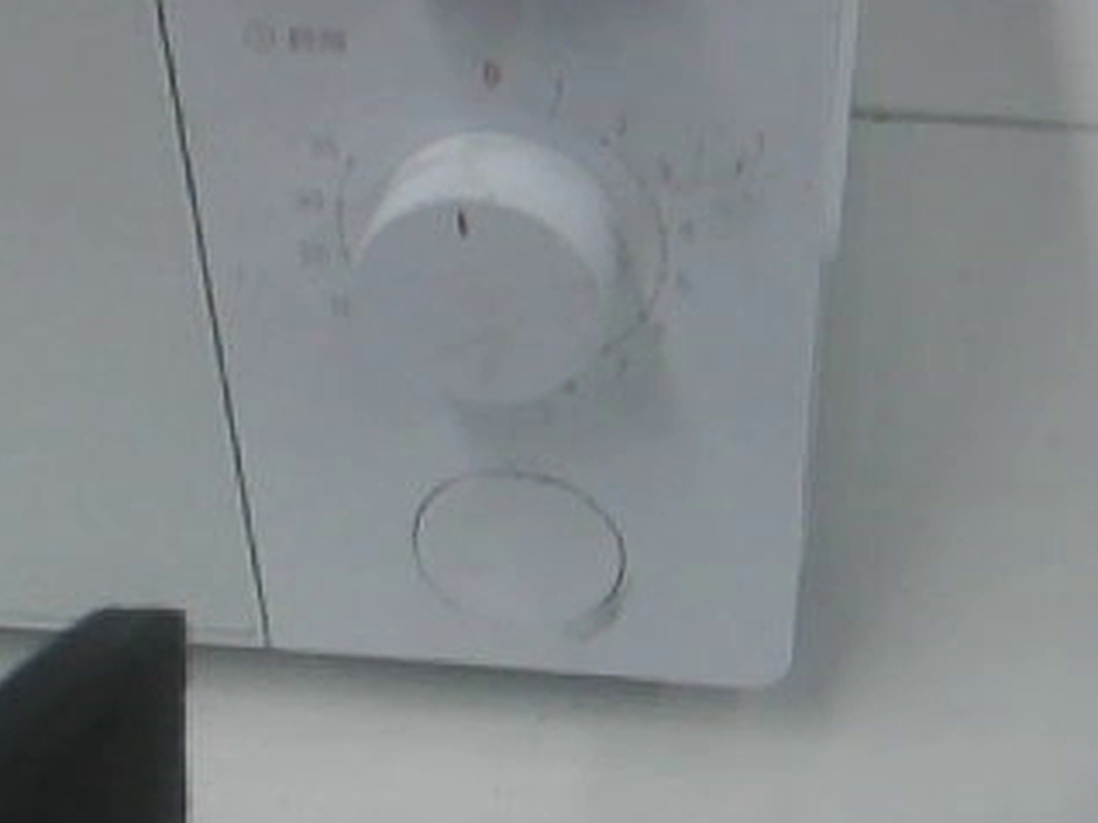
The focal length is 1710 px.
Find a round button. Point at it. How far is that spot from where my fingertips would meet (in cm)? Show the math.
Where the fingertips would meet: at (684, 725), depth ~ 12.0 cm
Round button: at (518, 545), depth ~ 28.5 cm
Forward = object depth - fingertip depth = 28.5 - 12.0 = 16.5 cm
Right of the fingertips ~ -2.7 cm
Down from the fingertips ~ 1.3 cm
Distance = sqrt(forward**2 + right**2 + down**2) = sqrt(16.5**2 + (-2.7)**2 + 1.3**2) = 16.8 cm
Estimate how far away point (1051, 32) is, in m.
0.561
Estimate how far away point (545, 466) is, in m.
0.275
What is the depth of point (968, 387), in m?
0.403
